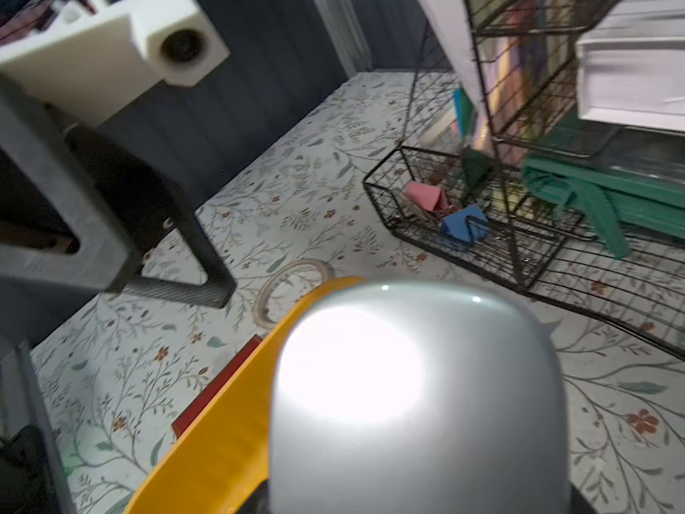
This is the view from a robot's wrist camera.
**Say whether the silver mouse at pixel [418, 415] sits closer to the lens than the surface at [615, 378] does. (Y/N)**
Y

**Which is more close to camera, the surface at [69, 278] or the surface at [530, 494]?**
The surface at [530, 494] sits closer.

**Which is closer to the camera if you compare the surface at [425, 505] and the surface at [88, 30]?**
the surface at [425, 505]

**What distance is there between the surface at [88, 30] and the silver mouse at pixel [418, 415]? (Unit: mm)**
About 195 millimeters apart.

